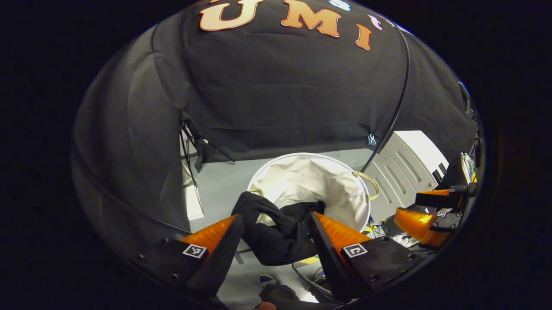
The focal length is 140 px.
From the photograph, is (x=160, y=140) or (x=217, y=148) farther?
(x=217, y=148)

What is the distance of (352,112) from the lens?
84.5 cm

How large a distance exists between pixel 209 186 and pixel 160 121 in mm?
609

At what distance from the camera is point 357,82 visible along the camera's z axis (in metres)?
0.650

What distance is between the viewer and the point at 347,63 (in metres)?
0.545

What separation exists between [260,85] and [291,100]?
0.222 m

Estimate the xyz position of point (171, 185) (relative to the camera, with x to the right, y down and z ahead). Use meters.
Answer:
(-0.588, 0.186, 0.601)

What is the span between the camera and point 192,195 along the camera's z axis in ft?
2.614

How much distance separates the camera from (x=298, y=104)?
806 mm

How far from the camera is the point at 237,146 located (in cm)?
103.7

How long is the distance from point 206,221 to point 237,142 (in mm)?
676

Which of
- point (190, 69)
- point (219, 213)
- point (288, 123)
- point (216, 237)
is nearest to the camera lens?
point (216, 237)

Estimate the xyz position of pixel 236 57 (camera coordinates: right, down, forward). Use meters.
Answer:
(-0.203, -0.585, 0.508)

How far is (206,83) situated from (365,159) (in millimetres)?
1475

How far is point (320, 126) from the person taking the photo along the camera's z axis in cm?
95.6

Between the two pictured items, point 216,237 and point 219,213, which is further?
point 219,213

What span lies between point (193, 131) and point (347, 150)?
1.323 m

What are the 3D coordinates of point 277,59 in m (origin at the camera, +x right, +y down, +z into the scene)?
(0.008, -0.586, 0.557)

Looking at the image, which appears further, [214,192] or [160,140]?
[214,192]

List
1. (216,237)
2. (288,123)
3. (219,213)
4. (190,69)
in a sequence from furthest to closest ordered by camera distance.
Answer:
(288,123), (219,213), (190,69), (216,237)

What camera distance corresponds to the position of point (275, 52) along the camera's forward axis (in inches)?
20.47

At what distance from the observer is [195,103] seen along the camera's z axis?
674 mm

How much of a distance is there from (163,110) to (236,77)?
44.5 cm
